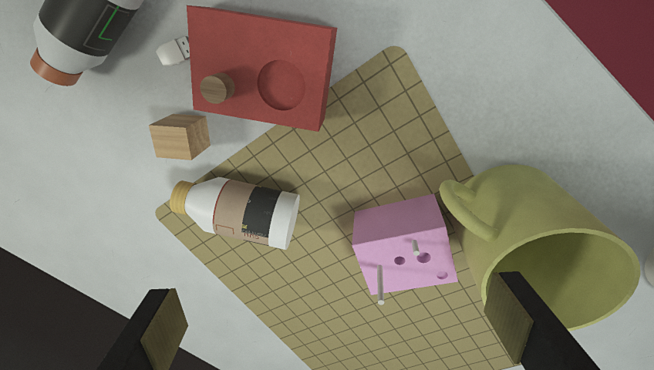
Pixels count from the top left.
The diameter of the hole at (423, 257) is 0.011 meters.
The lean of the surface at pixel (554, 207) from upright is 0°.
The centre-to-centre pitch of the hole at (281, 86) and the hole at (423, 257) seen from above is 0.172 meters.
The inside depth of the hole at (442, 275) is 0.003 meters.
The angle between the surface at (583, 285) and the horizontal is 90°.
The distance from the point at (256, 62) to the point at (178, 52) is 0.078 meters.
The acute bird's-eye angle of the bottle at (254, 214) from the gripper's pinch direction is 13°.
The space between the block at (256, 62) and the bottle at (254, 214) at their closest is 0.063 meters.
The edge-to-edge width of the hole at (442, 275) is 0.009 meters.
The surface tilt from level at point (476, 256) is 90°.
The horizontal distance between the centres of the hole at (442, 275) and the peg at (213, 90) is 0.227 meters.
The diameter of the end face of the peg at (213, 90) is 0.019 meters.
